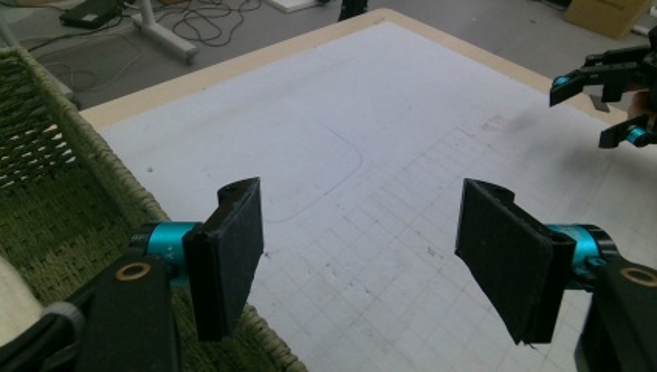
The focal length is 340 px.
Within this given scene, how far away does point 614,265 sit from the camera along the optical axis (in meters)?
0.066

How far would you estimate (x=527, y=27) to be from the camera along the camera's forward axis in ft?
7.719

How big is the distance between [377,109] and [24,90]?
35.3 centimetres

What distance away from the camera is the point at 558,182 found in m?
0.387

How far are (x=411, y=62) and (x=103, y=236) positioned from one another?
1.568 ft

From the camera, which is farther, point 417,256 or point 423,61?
point 423,61

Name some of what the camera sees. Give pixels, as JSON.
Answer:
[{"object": "basket wall", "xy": [116, 192]}]

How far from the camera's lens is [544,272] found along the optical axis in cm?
6.7

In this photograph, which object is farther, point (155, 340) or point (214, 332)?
point (214, 332)

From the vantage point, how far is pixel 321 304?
261mm

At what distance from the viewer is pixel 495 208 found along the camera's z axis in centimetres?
8.6

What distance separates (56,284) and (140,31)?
1976mm

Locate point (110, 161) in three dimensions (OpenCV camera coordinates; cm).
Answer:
(-11.5, -1.3, 17.6)

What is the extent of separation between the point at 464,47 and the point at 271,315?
58.3 centimetres

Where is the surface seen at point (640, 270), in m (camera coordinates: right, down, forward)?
(0.061, 0.016, 0.065)

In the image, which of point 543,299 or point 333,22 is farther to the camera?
point 333,22

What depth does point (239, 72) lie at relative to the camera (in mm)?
470

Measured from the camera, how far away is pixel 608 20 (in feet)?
7.715
